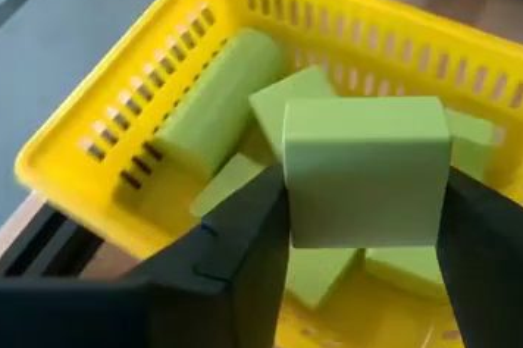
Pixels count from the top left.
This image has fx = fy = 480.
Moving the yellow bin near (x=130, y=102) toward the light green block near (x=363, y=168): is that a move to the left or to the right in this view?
Right

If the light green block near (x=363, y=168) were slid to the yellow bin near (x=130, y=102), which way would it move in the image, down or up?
Up

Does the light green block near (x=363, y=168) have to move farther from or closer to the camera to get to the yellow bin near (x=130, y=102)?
Farther

